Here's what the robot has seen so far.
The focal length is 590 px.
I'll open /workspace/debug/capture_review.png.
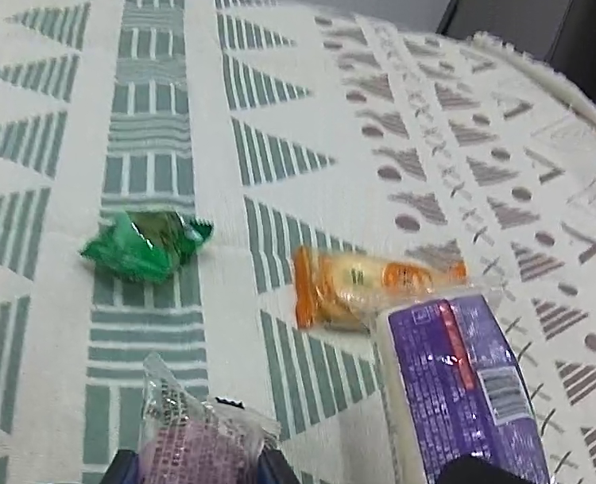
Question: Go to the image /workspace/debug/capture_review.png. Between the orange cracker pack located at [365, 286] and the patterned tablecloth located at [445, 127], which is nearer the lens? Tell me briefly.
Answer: The orange cracker pack sits closer.

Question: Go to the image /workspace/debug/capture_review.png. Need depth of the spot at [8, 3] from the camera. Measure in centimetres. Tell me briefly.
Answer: I'd say 44.9 centimeters.

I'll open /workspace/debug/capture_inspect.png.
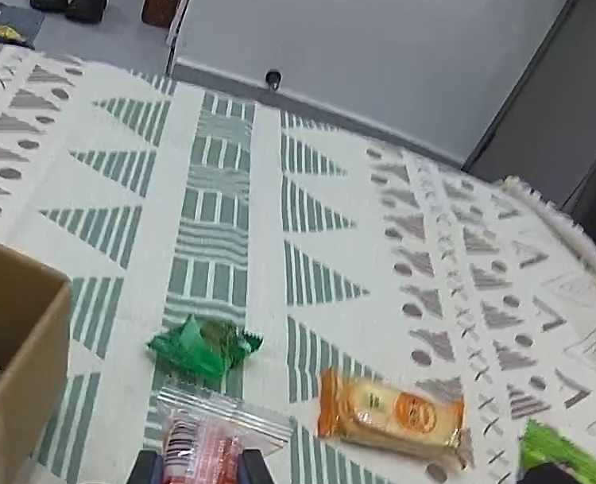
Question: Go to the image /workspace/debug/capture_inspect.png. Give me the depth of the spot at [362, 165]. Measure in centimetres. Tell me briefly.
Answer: Approximately 60.1 centimeters.

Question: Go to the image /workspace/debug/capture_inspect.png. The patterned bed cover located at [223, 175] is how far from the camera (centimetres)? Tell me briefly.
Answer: About 49.9 centimeters from the camera.

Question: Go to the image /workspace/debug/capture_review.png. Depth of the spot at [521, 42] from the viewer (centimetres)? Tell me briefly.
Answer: 131.7 centimeters from the camera.

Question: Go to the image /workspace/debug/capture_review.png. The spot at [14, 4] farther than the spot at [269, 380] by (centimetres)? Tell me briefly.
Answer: 18.3 centimeters, approximately.

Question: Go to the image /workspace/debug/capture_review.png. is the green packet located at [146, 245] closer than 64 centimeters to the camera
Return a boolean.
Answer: True

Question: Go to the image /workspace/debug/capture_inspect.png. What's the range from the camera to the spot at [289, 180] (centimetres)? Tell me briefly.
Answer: The depth is 53.2 centimeters.

